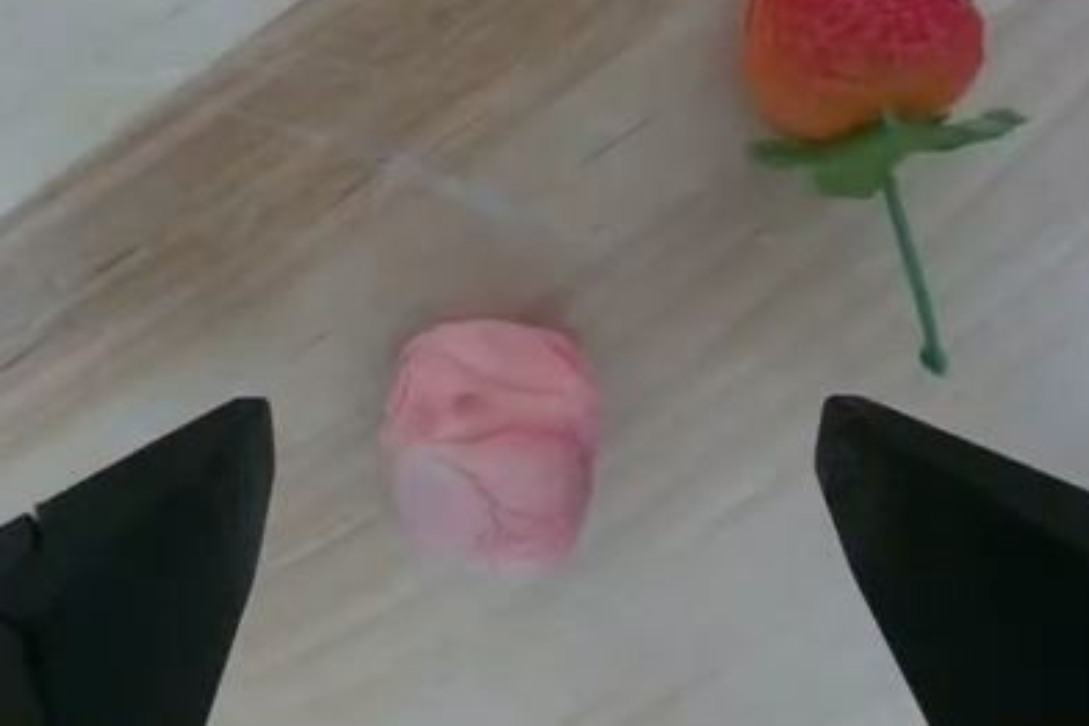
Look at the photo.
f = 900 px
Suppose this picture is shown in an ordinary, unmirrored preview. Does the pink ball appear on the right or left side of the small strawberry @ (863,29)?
Left.
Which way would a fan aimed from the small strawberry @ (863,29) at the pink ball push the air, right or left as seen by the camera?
Left.
